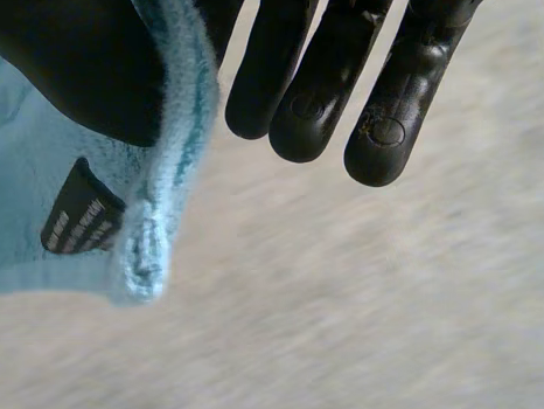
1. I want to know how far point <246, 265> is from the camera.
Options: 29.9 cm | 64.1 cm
64.1 cm
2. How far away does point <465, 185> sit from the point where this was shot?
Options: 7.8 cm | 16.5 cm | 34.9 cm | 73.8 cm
73.8 cm
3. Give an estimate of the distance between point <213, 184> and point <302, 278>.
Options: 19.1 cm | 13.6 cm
19.1 cm
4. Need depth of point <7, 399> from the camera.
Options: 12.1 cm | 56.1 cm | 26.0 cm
56.1 cm
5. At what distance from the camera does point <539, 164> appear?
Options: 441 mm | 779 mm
779 mm
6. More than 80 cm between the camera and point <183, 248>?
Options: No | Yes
No
